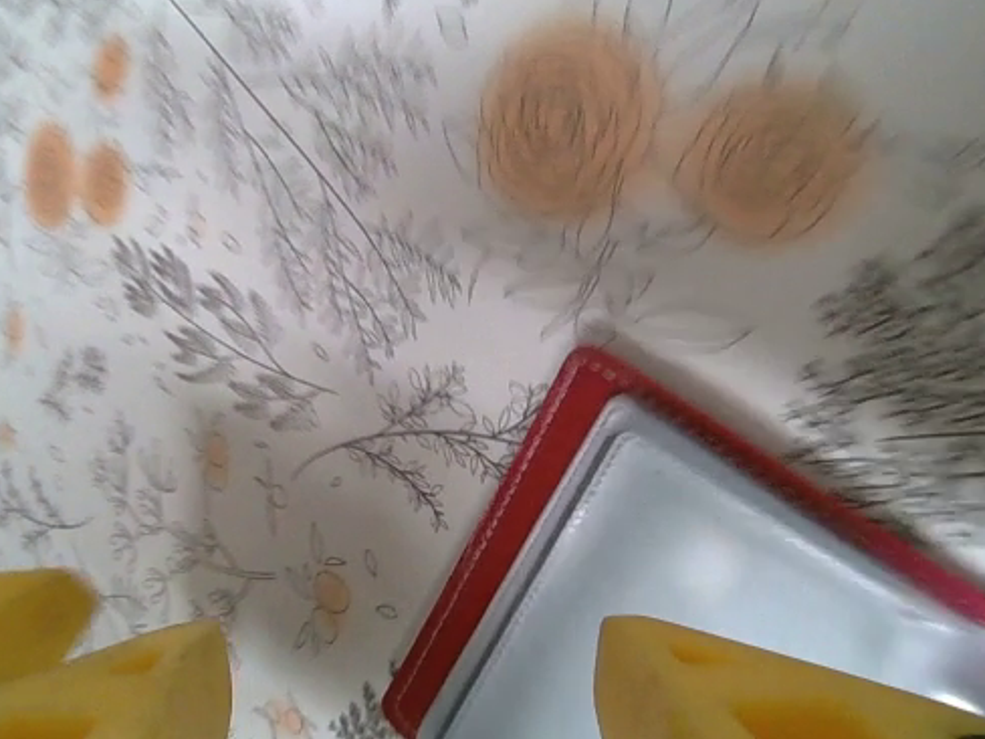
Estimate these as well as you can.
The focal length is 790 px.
Q1. Side of the red card holder at [592, 376] with respect to the end effector: left or right?
A) left
B) right
A1. B)

Q2. Teleop check — nudging the hand 10 cm forward, would it still be short of the red card holder at [592, 376]?
A) Yes
B) No
A2. B)

